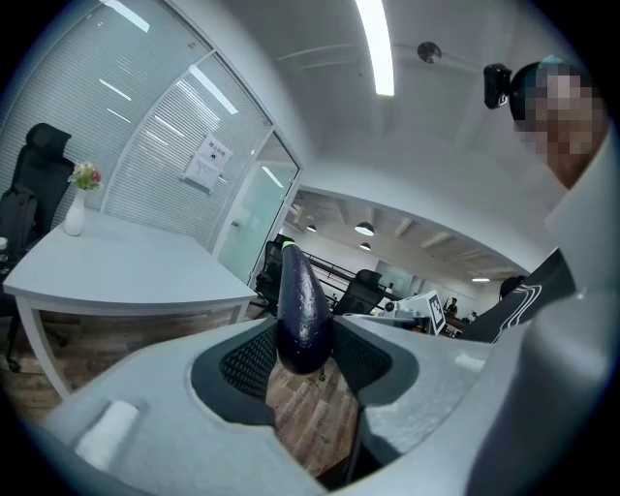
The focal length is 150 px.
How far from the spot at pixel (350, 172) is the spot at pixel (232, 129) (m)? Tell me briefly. Best guess: 1.9 metres.
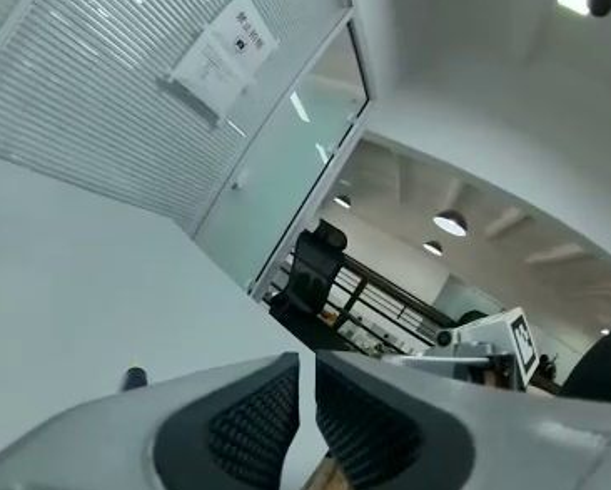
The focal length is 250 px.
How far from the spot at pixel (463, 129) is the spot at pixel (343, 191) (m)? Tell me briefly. Best guess: 3.6 metres.
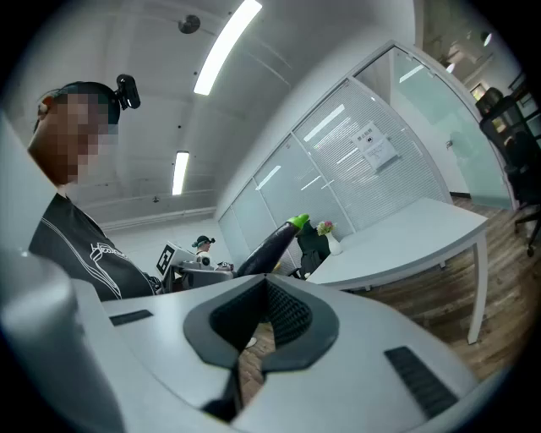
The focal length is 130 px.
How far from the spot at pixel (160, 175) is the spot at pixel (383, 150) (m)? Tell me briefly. Best guess: 4.5 metres.
